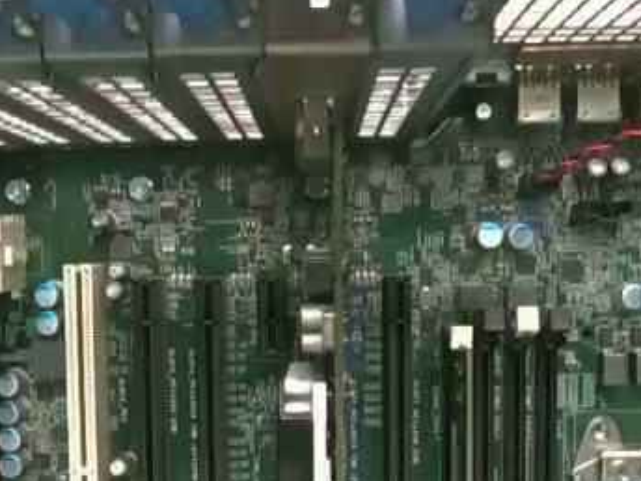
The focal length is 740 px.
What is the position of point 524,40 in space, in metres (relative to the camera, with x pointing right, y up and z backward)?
(0.054, 0.053, -0.202)

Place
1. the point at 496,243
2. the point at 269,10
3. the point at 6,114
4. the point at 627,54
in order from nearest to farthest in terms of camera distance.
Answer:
the point at 269,10 < the point at 6,114 < the point at 627,54 < the point at 496,243

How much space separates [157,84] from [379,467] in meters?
0.14

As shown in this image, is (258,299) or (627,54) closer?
(627,54)

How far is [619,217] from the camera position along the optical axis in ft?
0.80

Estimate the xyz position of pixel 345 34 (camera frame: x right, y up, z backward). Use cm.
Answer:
(0.4, 3.7, -13.6)

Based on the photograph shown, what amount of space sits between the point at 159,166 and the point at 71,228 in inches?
1.41

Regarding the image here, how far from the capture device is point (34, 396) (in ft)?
0.79

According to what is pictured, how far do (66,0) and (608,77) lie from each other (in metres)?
0.17

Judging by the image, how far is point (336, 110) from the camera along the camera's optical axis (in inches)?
7.44

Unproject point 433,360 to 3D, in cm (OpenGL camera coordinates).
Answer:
(3.7, -4.0, -24.1)

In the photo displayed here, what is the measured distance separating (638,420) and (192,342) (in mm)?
149

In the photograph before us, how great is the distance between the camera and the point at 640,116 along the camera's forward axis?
0.752ft

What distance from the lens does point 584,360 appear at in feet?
0.79

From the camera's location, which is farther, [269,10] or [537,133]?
[537,133]

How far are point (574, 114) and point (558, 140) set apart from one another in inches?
0.40

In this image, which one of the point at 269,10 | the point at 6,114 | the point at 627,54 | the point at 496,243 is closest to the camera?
the point at 269,10

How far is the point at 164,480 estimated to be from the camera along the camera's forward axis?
0.24m

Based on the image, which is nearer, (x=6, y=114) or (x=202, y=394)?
(x=6, y=114)

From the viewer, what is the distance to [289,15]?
0.14 meters

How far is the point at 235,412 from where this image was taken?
241 mm

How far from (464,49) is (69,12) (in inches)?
2.79

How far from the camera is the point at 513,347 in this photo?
23.9cm
